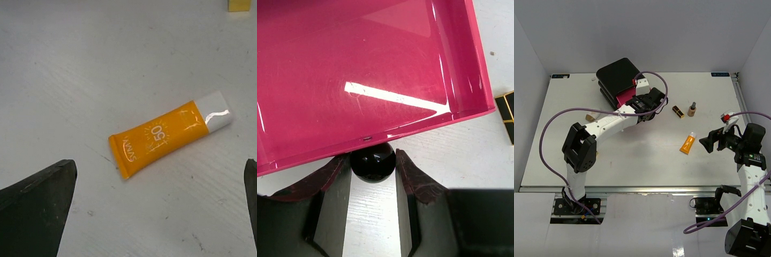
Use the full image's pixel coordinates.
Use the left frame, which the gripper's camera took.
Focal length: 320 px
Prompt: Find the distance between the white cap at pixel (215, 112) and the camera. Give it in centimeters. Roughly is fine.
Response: about 29 cm

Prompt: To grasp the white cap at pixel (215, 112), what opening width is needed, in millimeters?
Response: about 26 mm

